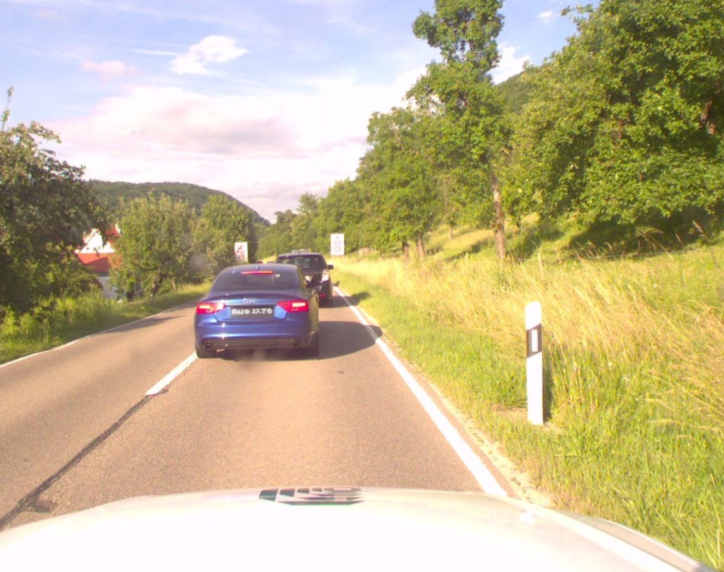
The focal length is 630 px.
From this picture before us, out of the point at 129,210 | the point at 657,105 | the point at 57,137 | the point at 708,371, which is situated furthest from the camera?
the point at 129,210

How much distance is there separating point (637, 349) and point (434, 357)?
2.54 metres

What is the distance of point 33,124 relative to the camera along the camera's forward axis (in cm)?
1528

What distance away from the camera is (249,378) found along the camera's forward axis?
300 inches

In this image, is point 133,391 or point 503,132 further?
point 503,132

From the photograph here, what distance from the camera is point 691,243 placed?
1533 centimetres

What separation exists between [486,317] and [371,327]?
108 inches

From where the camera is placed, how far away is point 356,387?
7246mm

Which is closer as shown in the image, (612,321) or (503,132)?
(612,321)

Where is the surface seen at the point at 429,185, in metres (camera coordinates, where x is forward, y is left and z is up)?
(31.80, -3.24, 5.03)

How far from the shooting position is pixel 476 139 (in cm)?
1848

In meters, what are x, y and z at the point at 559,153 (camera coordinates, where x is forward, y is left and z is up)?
(15.03, -4.53, 3.09)

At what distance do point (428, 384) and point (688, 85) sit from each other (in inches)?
380

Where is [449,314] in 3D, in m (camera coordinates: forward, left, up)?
(12.23, -1.60, -0.52)

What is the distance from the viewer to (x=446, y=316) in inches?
472

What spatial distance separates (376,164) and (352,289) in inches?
545

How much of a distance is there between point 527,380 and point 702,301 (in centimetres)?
308

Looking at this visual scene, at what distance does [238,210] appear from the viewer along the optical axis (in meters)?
67.8

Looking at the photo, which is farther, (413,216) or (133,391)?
(413,216)

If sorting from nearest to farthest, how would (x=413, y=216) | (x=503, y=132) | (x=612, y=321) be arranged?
(x=612, y=321) < (x=503, y=132) < (x=413, y=216)

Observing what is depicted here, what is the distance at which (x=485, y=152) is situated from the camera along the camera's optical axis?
1907 centimetres

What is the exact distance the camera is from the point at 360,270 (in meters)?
34.7

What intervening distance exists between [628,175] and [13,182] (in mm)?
14762
